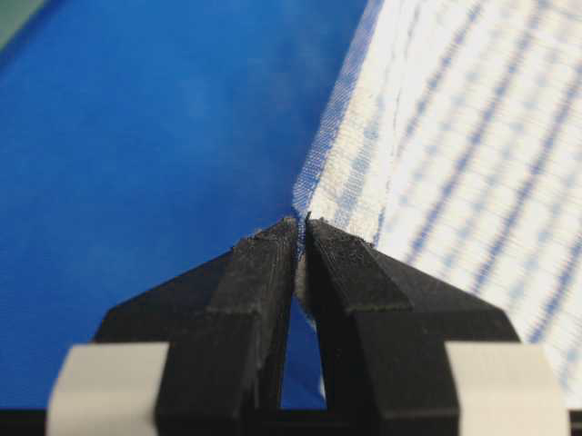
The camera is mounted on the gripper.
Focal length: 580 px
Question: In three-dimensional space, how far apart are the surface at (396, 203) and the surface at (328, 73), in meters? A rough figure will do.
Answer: around 0.07 m

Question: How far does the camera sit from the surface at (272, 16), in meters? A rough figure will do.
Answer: around 0.27 m

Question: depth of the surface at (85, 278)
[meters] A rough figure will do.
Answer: around 0.23 m

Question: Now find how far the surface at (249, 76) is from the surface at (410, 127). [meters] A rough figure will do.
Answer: around 0.07 m

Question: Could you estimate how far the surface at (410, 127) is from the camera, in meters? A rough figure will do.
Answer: around 0.24 m

